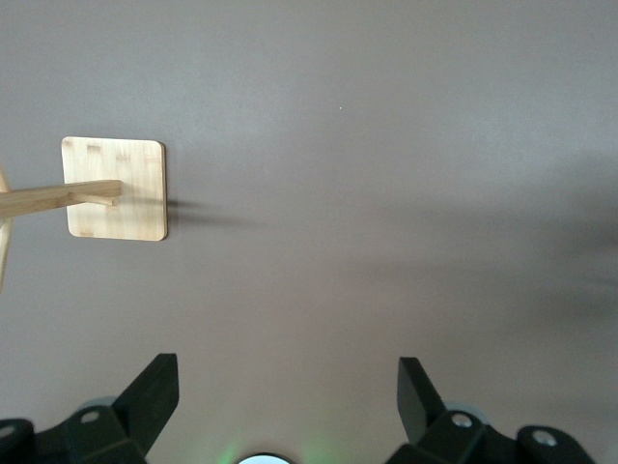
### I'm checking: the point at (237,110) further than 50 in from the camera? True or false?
False.

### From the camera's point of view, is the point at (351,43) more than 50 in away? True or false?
False.

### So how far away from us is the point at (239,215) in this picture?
23.9 in.

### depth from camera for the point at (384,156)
22.9 in.

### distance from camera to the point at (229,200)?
23.7 in.

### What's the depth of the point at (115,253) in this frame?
24.6 in.

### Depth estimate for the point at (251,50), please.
21.9 in.

